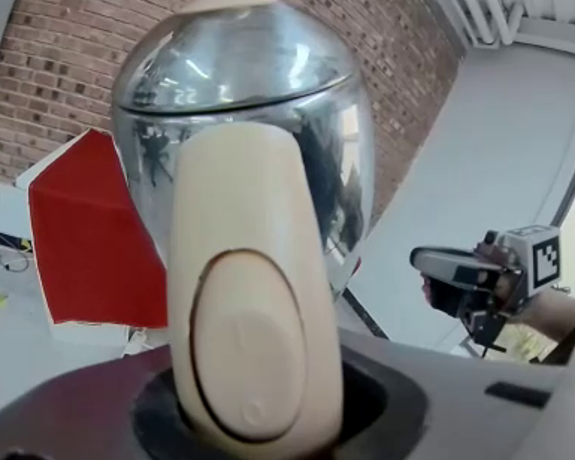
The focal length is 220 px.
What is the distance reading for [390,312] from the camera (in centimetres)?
175.6

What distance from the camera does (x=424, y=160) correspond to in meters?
1.743

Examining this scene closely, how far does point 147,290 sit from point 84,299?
8.30 inches

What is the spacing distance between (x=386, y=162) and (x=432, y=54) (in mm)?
949

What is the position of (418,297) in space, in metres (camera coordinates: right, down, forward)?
(1.028, 0.541, 1.625)

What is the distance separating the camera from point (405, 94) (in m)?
1.391

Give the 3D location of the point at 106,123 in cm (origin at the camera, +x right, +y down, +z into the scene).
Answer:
(-80.6, -47.0, 76.3)

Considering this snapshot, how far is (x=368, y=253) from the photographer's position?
2.027 metres

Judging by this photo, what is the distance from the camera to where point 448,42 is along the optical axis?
1.276m

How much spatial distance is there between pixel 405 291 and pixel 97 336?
197.8cm

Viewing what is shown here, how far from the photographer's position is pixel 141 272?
1.912ft

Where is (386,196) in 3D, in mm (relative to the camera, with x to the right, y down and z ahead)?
(863, -285, 1881)

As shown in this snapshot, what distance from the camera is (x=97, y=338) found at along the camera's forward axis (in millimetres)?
656

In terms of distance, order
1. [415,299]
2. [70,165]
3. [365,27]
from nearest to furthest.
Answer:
1. [70,165]
2. [365,27]
3. [415,299]

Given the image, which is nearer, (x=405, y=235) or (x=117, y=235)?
(x=117, y=235)

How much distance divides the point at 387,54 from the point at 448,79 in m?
0.842

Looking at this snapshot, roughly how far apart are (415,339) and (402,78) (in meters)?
1.926

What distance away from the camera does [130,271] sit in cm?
56.3

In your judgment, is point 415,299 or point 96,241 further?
point 415,299

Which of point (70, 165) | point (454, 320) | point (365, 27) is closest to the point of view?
point (70, 165)

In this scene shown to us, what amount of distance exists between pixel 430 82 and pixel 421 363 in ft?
6.985

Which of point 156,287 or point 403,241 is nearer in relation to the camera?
point 156,287

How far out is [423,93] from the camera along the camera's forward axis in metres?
1.452
